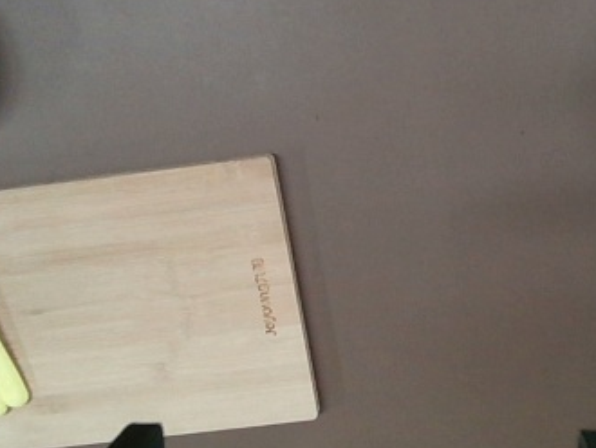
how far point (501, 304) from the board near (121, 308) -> 324 mm
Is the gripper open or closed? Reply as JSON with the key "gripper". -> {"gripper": "open"}
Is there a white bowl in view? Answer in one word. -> No
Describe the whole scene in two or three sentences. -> A light wooden board with rounded corners and brown lettering near one edge lies on a plain grey-brown surface. Part of a smooth yellow-green object shows at the left edge of the photo, over the board. Dark gripper tips are visible along the bottom, and the right side of the surface is mostly empty.
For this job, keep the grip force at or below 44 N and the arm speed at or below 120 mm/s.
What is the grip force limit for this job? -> The grip force limit is 44 N.
